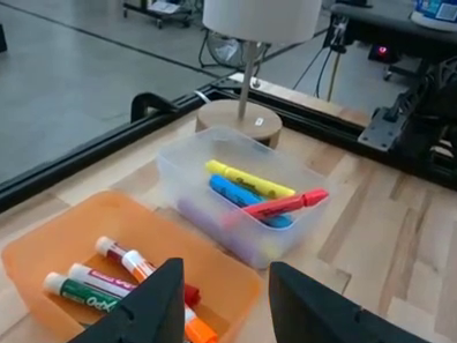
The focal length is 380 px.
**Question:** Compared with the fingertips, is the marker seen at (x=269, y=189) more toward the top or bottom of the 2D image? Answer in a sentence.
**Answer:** The marker seen at (x=269, y=189) is closer to the top edge than the fingertips.

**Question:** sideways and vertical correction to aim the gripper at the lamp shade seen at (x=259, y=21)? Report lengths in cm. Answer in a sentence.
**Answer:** The gripper is lined up with the lamp shade seen at (x=259, y=21) once it moves 6.4 cm right and 11.8 cm up.

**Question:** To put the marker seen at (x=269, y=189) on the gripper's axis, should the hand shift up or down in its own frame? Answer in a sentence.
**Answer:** In the gripper's frame, the vertical direction toward the marker seen at (x=269, y=189) is down.

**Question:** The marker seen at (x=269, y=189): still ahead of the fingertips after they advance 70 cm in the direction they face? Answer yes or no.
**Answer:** no

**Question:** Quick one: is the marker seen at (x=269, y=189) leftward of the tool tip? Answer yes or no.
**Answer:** no

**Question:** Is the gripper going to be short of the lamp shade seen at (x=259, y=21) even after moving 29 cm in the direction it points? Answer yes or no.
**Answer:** yes

